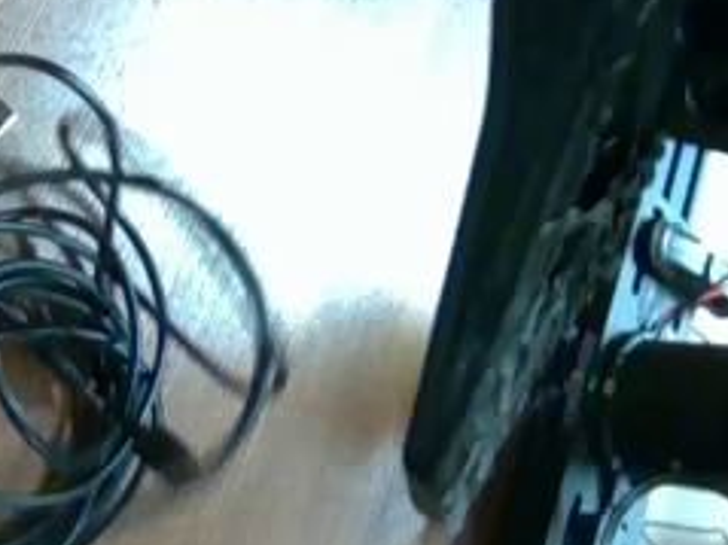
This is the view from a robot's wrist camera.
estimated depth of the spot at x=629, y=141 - 12.7 cm.
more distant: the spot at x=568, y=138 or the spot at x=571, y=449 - The spot at x=571, y=449.
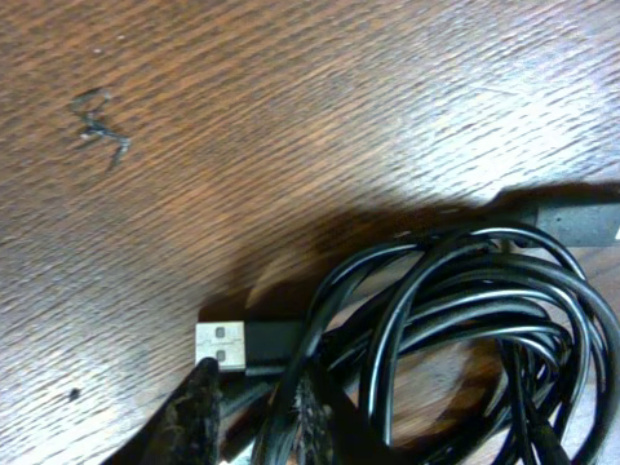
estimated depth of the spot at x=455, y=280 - 10.6 cm.
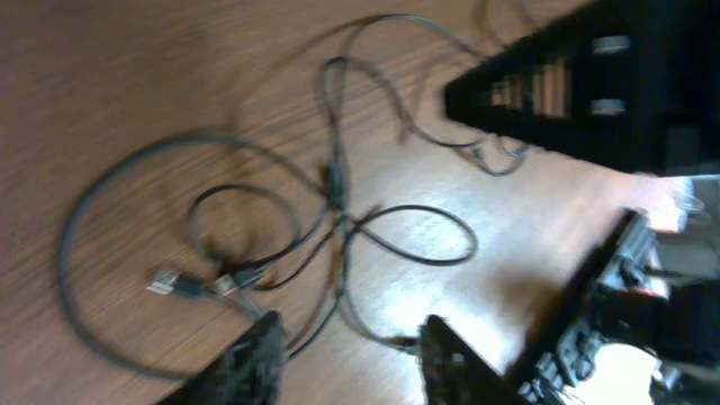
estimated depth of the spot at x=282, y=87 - 27.5 cm.
